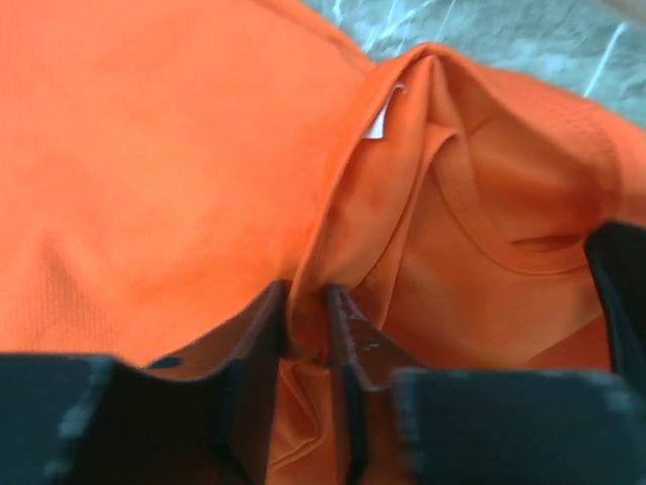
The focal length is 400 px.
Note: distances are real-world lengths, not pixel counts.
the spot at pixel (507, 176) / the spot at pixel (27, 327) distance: 0.188 m.
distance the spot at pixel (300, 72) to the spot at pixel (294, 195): 0.048 m.
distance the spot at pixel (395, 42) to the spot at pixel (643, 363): 0.159 m.
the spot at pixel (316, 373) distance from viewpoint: 0.135 m.
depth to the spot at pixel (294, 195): 0.141 m.
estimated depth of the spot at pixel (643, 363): 0.109 m.
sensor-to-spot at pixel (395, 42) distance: 0.186 m.
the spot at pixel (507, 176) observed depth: 0.151 m.
